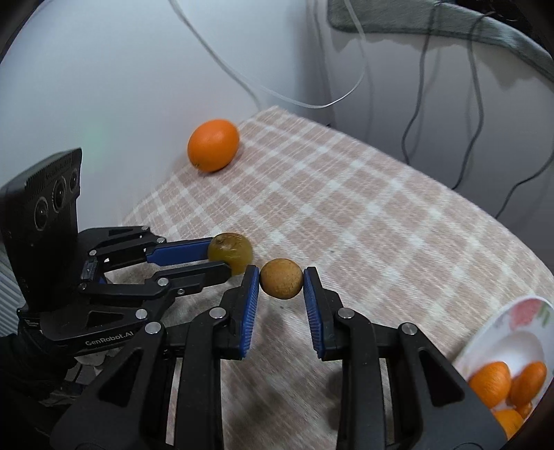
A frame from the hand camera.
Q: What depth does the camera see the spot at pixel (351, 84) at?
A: 35.9cm
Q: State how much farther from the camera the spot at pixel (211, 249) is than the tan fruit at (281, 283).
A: 4.0cm
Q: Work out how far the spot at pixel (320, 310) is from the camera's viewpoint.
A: 8.1cm
